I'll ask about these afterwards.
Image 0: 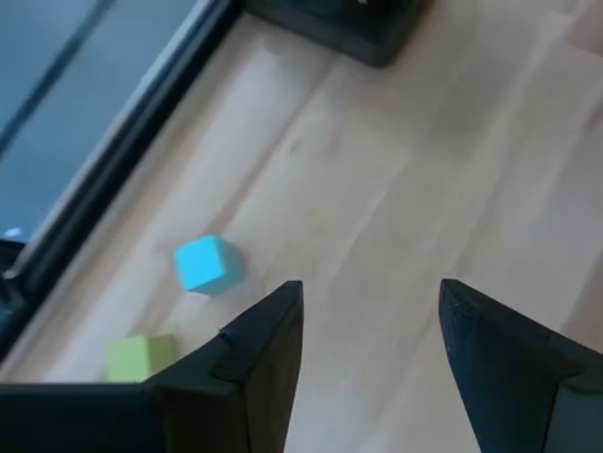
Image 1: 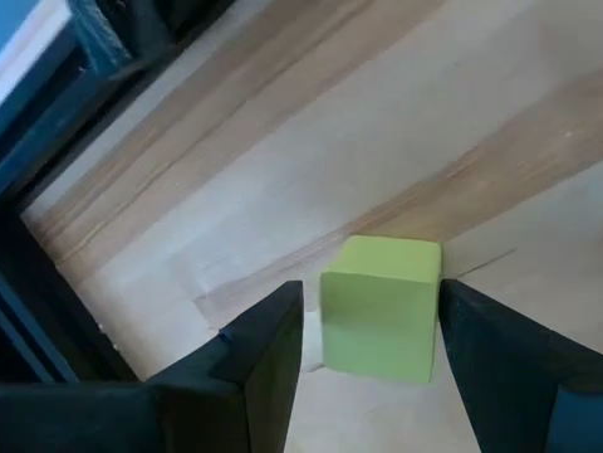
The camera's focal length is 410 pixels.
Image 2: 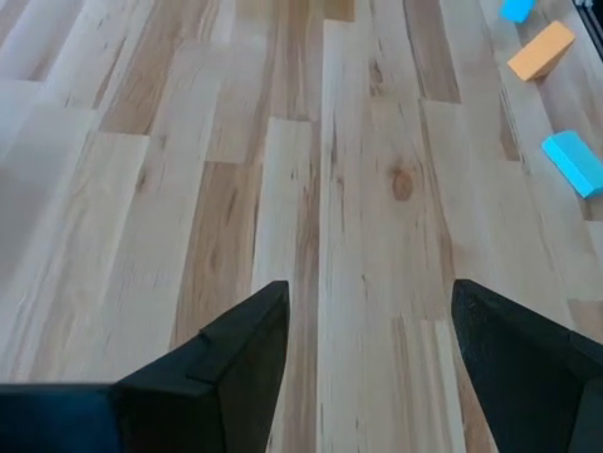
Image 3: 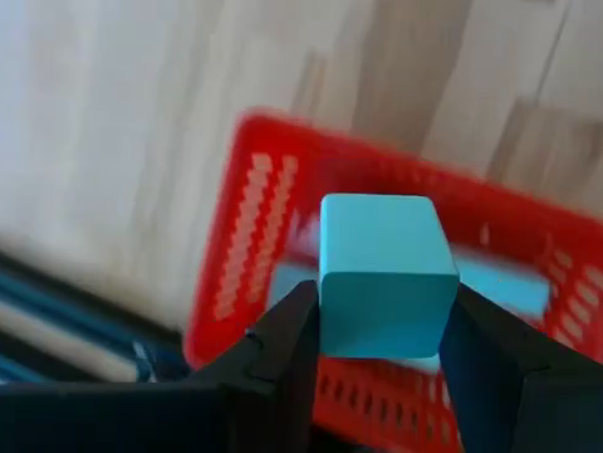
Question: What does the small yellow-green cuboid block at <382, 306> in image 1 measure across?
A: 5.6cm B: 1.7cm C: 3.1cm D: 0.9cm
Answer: C

